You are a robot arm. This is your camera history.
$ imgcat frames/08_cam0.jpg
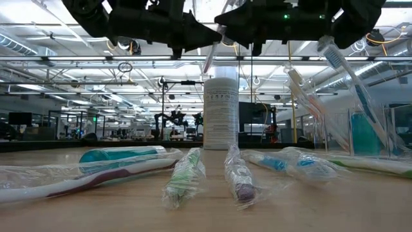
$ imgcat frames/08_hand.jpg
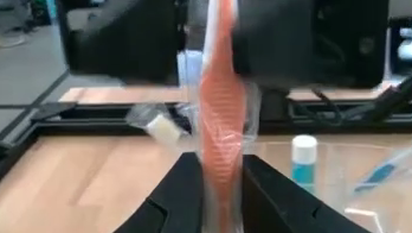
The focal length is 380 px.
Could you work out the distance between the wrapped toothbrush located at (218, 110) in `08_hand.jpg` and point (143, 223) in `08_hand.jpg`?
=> Roughly 3.6 centimetres in a straight line.
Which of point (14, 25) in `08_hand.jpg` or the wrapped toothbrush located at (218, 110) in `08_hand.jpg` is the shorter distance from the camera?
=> That's the wrapped toothbrush located at (218, 110) in `08_hand.jpg`.
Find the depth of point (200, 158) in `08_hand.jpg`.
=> 9.7 centimetres or so.
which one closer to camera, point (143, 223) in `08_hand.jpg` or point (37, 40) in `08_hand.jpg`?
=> I'd say point (143, 223) in `08_hand.jpg`.
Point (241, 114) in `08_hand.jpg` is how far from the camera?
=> Estimated at 9.5 centimetres.
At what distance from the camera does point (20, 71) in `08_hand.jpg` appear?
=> It's about 322.9 centimetres away.
